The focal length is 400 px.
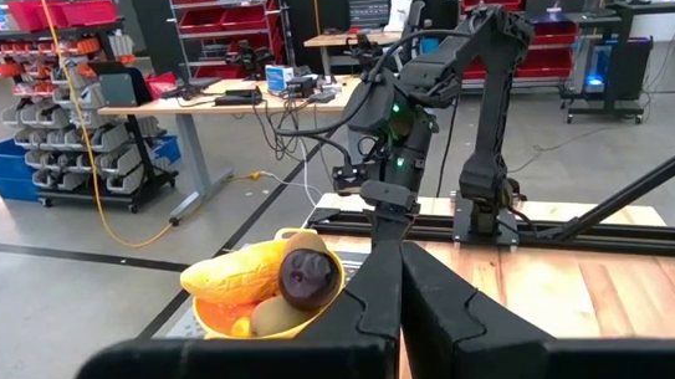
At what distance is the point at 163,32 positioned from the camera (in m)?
5.34

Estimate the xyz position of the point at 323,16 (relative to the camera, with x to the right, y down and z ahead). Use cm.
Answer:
(-15.8, -210.1, 492.1)

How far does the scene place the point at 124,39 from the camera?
9.117ft

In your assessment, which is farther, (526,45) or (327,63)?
(327,63)

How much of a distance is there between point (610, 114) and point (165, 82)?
3813 millimetres

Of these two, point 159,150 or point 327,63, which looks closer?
point 159,150

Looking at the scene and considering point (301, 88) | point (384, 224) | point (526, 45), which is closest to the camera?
point (384, 224)

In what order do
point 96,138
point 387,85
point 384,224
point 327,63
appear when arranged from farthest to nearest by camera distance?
point 327,63 → point 96,138 → point 384,224 → point 387,85

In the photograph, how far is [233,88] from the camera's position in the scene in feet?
8.25

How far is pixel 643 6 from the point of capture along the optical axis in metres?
3.13

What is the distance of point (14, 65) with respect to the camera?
109.29 inches

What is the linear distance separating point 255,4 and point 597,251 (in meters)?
4.76

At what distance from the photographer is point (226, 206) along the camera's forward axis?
2894 millimetres

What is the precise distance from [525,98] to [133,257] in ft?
13.35

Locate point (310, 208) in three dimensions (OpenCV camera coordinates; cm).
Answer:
(-18.0, 12.8, 275.2)

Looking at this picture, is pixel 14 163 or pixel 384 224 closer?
pixel 384 224

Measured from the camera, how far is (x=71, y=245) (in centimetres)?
264.6

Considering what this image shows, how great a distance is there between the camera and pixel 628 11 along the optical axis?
10.437ft

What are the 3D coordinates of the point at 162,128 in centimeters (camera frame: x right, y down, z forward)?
(-148.9, -51.8, 352.7)

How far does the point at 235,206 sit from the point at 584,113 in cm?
333.0

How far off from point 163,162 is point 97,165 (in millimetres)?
506

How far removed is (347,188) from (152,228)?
2.53m

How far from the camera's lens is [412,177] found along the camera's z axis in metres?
0.50
